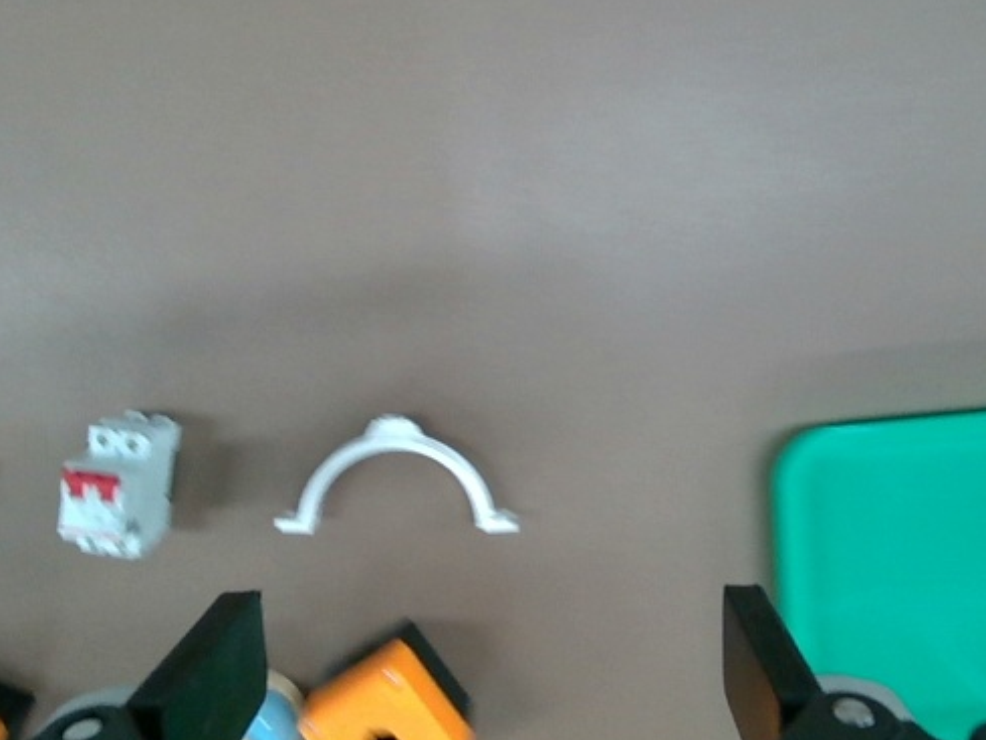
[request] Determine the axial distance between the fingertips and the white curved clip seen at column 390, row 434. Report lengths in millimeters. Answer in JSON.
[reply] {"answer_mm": 332}
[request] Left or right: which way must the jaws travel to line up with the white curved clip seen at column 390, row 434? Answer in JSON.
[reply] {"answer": "left"}
